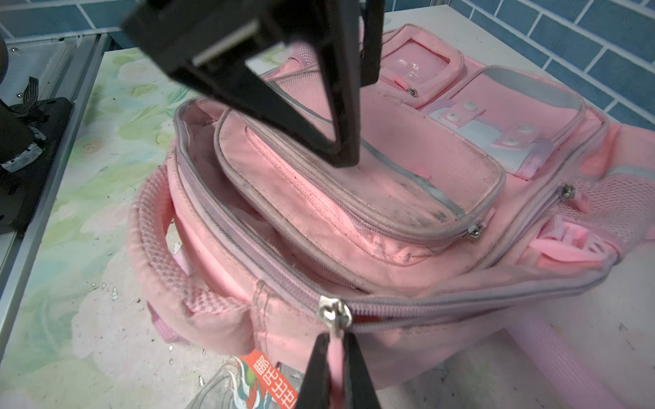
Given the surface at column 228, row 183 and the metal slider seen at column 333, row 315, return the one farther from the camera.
the surface at column 228, row 183
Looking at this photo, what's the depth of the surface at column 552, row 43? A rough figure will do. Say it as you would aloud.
forty-one centimetres
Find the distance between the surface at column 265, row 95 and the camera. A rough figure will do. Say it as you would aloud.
nine centimetres
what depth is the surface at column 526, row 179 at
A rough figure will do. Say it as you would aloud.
nineteen centimetres
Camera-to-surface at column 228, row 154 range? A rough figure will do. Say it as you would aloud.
fifteen centimetres
